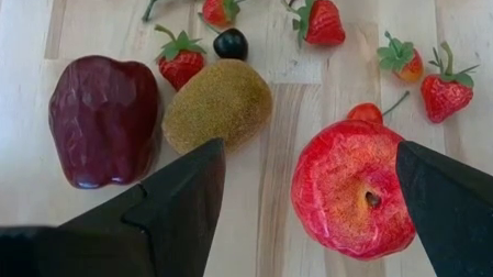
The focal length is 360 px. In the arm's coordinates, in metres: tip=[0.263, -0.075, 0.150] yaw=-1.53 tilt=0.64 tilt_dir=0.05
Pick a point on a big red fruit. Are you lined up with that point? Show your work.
Big red fruit: at (354, 183)
Where the gripper would land if lowered vertically: (300, 173)
Error right in the image: about 0.027 m
Error up in the image: about -0.006 m
Image right, in the arm's axes = (cos(yaw), sin(yaw)) = (cos(-1.53), sin(-1.53)) = (0.041, -0.999)
Image up, in the arm's axes = (-sin(yaw), cos(yaw)) = (0.999, 0.041)
Move = error right * image right + error up * image up = 0.027 * (0.041, -0.999) + (-0.006) * (0.999, 0.041) = (-0.005, -0.027) m
New position = tip + move = (0.263, -0.075) + (-0.005, -0.027) = (0.258, -0.102) m
Length of the move = sqrt((-0.005)^2 + (-0.027)^2) = 0.027 m
Lined up (within 0.02 m)? 0.027 >= 0.02, so no
